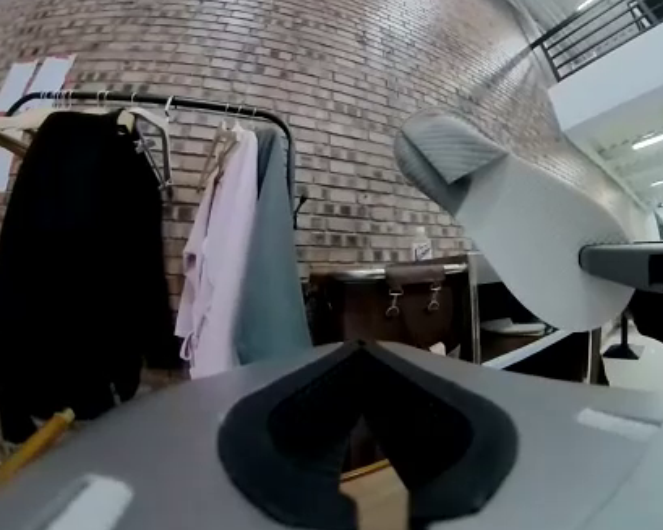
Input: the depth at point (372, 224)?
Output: 0.96 meters
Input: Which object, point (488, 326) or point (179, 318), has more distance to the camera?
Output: point (488, 326)
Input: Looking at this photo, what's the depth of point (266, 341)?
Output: 0.37 meters
